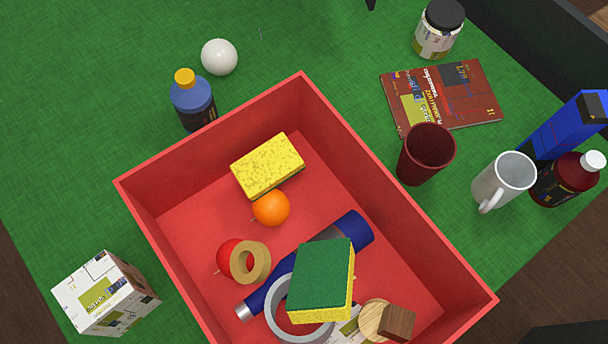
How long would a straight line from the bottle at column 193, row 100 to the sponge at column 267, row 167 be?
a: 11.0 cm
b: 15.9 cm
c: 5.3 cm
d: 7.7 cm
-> b: 15.9 cm
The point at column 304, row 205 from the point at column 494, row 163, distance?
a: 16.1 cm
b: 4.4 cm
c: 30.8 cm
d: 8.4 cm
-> c: 30.8 cm
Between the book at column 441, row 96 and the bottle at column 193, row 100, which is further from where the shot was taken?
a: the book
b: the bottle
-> a: the book
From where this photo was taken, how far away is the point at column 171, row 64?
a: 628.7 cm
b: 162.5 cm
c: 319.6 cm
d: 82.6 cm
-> d: 82.6 cm
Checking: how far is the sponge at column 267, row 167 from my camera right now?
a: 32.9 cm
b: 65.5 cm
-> b: 65.5 cm
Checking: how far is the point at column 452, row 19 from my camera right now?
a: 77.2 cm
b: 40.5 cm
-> a: 77.2 cm
